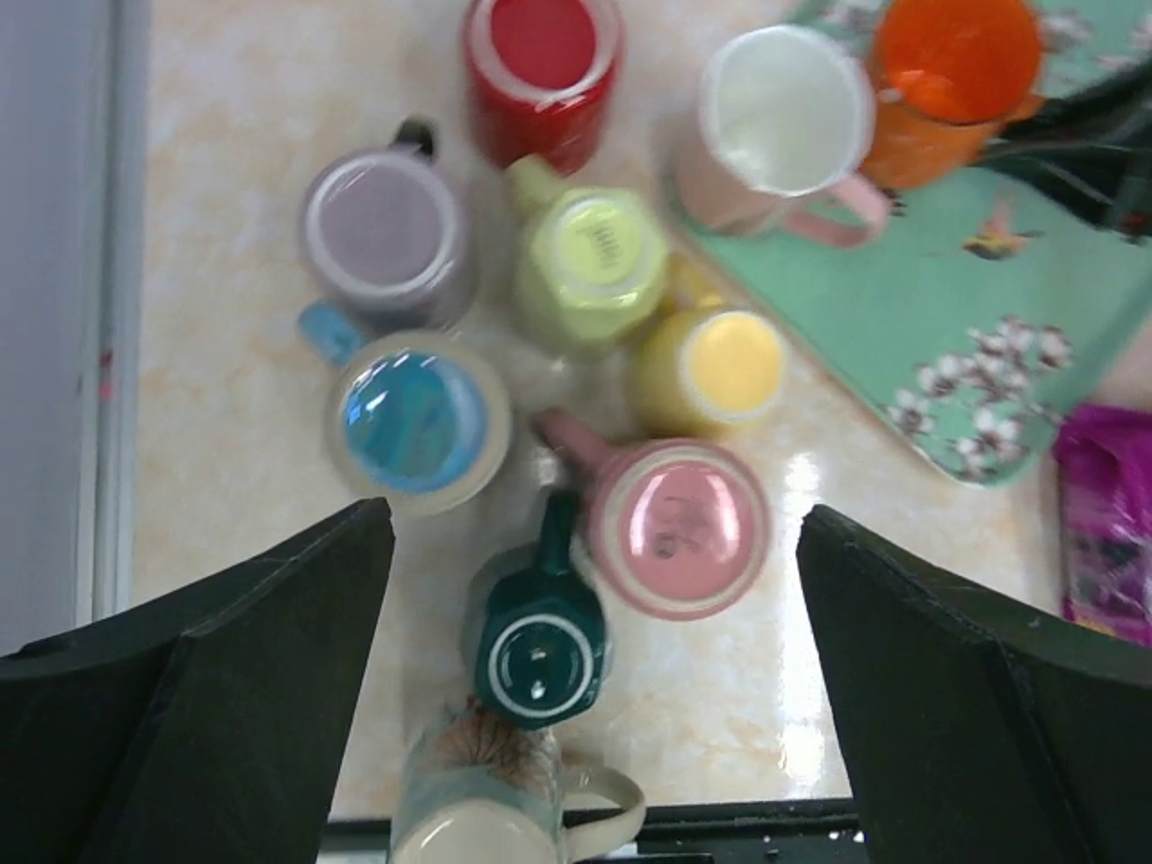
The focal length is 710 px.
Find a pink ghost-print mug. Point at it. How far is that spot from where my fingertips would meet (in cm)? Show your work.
Where the fingertips would meet: pixel (589, 523), depth ~ 14.9 cm
Pink ghost-print mug: pixel (674, 535), depth ~ 32.7 cm
Ahead = object depth - fingertip depth = 32.7 - 14.9 = 17.8 cm
Right of the fingertips ~ 4.0 cm
Down from the fingertips ~ 2.8 cm
Distance = sqrt(ahead**2 + right**2 + down**2) = sqrt(17.8**2 + 4.0**2 + 2.8**2) = 18.5 cm
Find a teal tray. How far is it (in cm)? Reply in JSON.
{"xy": [969, 350], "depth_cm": 46.2}
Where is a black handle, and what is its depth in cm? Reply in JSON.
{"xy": [418, 134], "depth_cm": 37.4}
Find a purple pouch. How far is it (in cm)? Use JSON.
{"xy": [1102, 449], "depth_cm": 41.9}
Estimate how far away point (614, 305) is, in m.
0.33
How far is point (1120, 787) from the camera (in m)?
0.06
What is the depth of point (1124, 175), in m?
0.35
